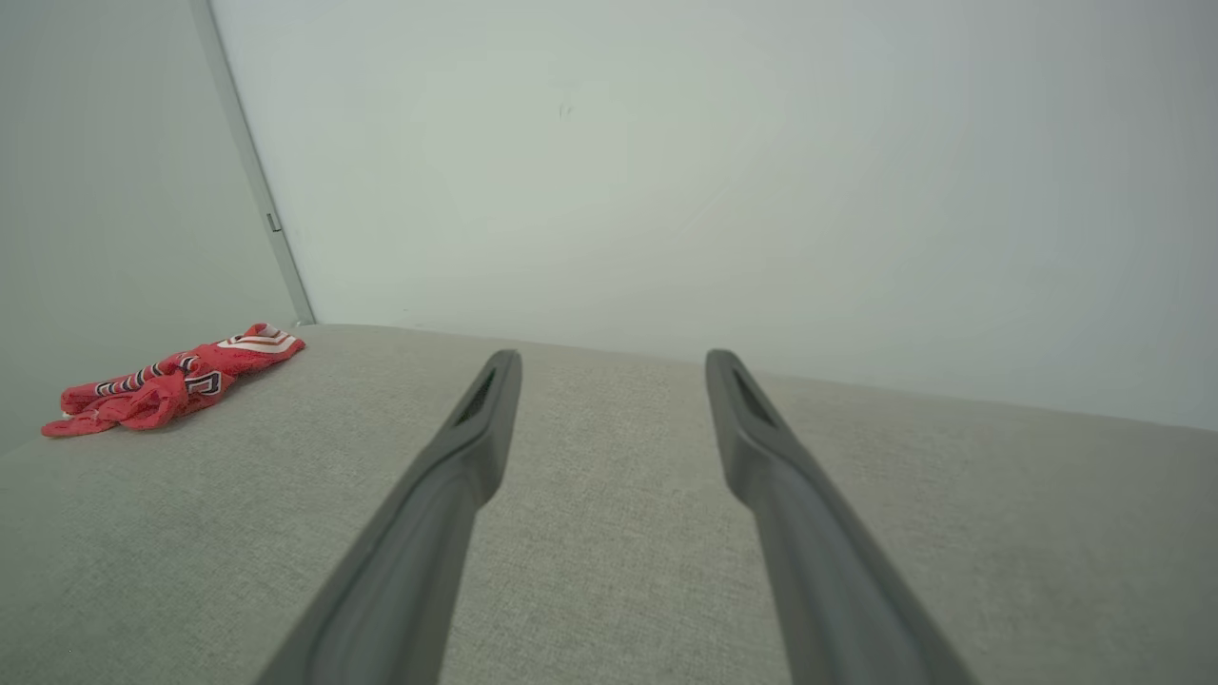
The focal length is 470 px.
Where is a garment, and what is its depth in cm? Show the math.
Pixel: (171, 380)
Endpoints: (163, 359), (183, 416)
Size in pixels = √((183 - 163)² + (416 - 359)²) = 60 px
Physical size ≈ 5.6 cm
Depth = focal length × physical size / size in pixels = 470 × 5.6 / 60 = 43.9 cm
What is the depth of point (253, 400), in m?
0.434
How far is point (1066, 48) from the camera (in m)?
0.408
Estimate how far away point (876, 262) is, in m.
0.542
